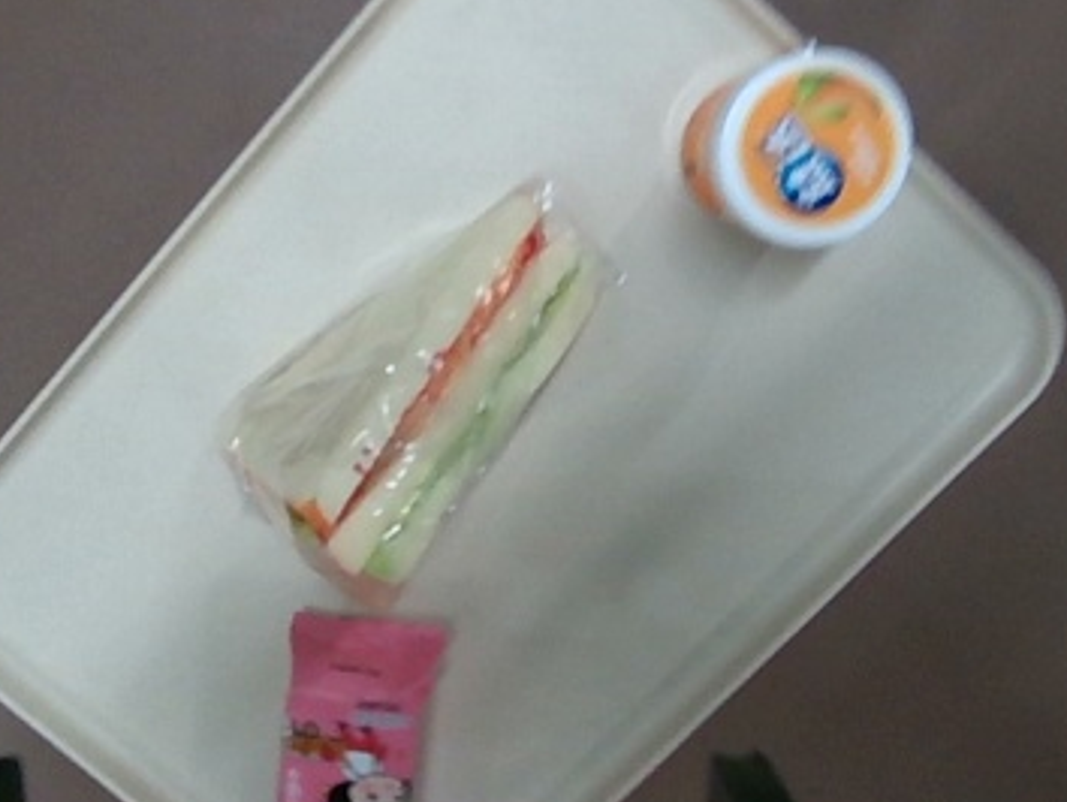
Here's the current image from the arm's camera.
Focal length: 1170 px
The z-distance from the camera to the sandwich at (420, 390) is 39.8 centimetres.
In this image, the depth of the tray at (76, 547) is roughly 44.5 centimetres.
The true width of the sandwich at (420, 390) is 7.5 centimetres.
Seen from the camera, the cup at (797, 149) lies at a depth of 32.7 centimetres.
